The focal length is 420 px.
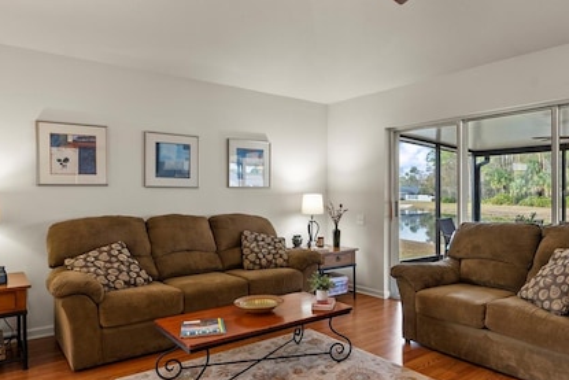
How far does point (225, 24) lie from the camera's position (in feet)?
13.0

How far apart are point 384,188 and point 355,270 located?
1167mm

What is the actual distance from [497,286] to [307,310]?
167 centimetres

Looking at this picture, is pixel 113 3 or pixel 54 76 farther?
pixel 54 76

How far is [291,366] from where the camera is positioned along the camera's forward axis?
3146mm

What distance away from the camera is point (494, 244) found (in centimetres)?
357

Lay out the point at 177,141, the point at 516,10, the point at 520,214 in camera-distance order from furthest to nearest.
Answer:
the point at 177,141 → the point at 520,214 → the point at 516,10

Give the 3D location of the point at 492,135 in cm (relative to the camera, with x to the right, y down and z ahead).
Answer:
(219, -57, 422)

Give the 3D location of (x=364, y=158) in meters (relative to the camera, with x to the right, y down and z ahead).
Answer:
(1.06, -0.41, 5.49)

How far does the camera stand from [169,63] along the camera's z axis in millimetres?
4549

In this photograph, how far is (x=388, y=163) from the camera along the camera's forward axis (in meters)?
5.21

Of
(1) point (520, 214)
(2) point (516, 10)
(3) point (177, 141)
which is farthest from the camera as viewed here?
(3) point (177, 141)

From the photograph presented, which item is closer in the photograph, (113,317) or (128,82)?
(113,317)

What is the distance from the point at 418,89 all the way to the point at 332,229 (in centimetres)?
226

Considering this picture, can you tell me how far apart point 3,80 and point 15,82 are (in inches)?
3.5

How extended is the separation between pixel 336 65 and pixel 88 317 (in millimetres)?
3443

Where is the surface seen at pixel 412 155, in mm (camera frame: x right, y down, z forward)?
(1608, -428, 5145)

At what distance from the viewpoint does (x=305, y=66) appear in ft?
15.7

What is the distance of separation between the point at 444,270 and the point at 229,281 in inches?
77.6

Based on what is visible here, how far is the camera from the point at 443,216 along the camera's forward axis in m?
4.75

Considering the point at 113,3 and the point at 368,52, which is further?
the point at 368,52

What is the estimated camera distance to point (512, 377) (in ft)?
9.27

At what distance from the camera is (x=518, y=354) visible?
9.07 feet
